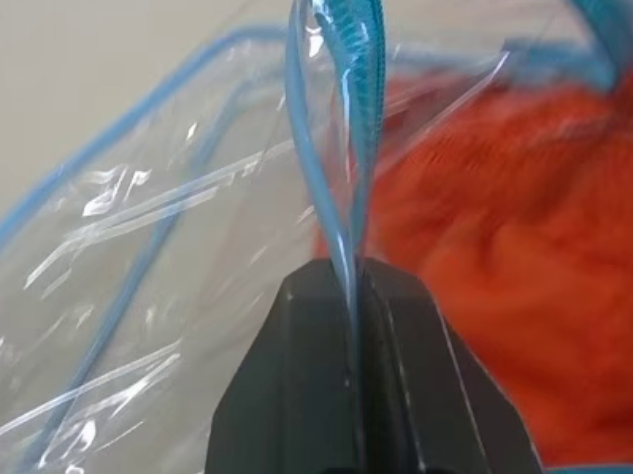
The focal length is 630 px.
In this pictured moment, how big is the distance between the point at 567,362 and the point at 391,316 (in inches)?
3.37

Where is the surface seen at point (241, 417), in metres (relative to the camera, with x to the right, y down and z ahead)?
(-0.008, 0.018, 0.064)

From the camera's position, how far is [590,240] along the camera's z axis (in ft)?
0.53

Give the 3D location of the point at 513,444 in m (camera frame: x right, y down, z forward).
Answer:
(0.020, 0.021, 0.062)

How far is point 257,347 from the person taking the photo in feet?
0.23

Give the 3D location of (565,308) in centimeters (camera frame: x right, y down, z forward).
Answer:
(5.9, 1.7, 14.9)

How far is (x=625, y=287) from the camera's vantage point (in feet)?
0.49

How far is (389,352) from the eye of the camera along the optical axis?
6.9 centimetres

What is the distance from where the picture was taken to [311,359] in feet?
0.22

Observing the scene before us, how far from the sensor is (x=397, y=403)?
0.06m

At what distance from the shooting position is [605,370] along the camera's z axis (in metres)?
0.14

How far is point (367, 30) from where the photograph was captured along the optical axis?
9.4 cm

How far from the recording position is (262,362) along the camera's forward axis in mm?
69
